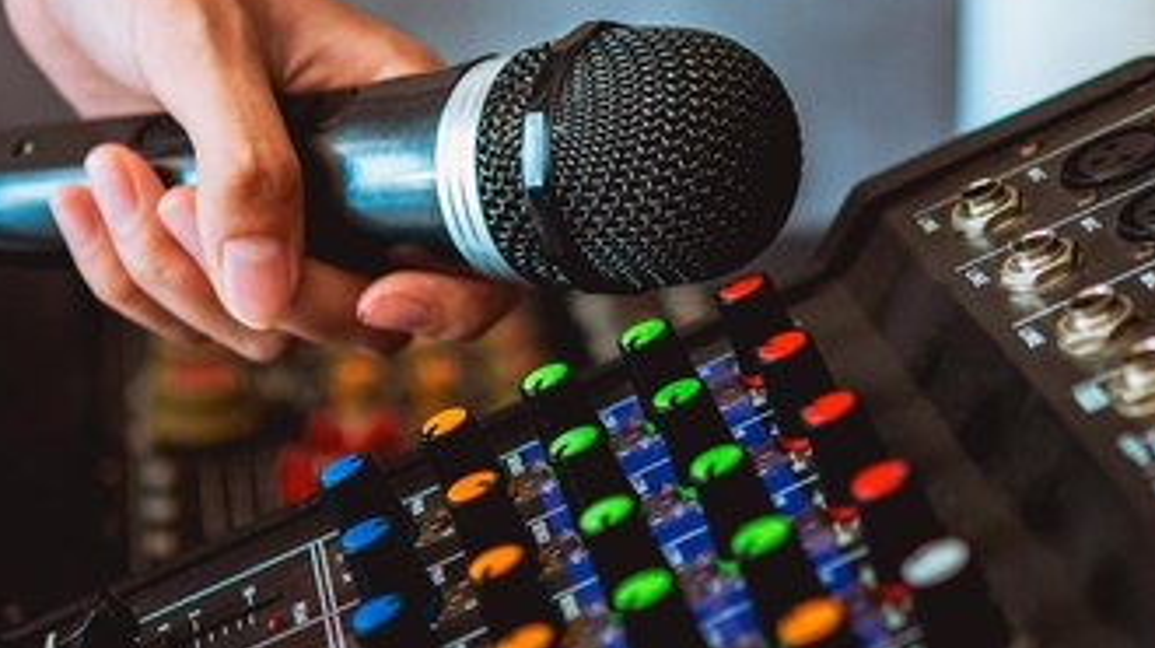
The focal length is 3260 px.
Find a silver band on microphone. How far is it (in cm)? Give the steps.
Pixel: (463, 173)
Edges: (470, 64), (477, 271)
Size in pixels = √((477 - 470)² + (271 - 64)²) = 207 px
Actual size ≈ 3.8 cm
Distance = focal length · actual size / size in pixels = 3260 · 3.8 / 207 = 59.8 cm
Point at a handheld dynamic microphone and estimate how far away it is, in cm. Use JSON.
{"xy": [484, 162], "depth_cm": 59.9}
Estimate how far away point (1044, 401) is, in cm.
51.4
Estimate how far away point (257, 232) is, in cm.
62.1
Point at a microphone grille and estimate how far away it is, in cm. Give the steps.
Pixel: (645, 159)
Edges: (477, 173), (803, 145)
Size in pixels = √((803 - 477)² + (173 - 145)²) = 327 px
Actual size ≈ 5.9 cm
Distance = focal length · actual size / size in pixels = 3260 · 5.9 / 327 = 58.8 cm
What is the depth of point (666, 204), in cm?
58.1
